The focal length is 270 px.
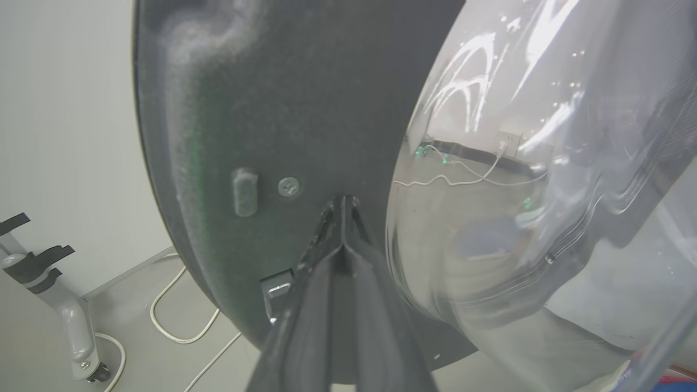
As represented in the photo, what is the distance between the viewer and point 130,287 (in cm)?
74.7

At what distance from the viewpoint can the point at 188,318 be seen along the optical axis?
2.158 feet

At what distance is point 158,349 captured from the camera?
0.593m

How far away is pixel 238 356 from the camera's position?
571 millimetres

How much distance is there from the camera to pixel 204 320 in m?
0.652

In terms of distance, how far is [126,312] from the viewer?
26.73 inches

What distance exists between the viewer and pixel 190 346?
59.8 cm

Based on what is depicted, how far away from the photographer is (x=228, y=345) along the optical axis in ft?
1.943

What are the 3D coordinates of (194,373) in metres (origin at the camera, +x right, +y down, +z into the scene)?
(-0.326, 0.396, 0.547)

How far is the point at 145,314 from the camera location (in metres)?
0.669

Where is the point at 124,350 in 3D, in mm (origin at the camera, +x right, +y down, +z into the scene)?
(-521, 382, 592)
